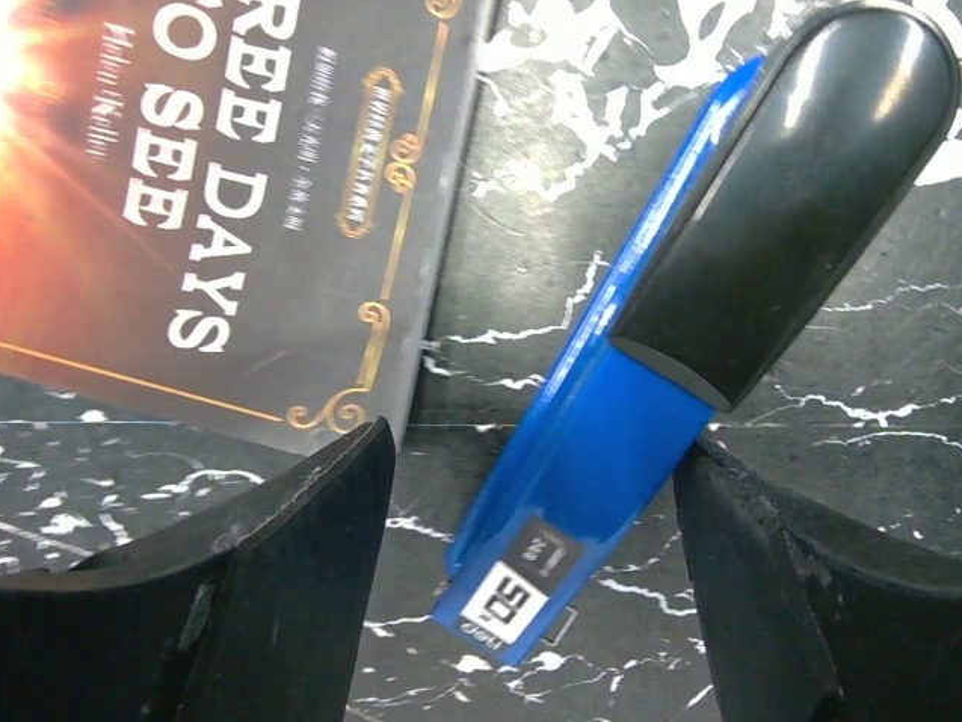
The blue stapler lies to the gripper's right.
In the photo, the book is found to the left of the gripper.
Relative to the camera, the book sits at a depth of 156 mm.
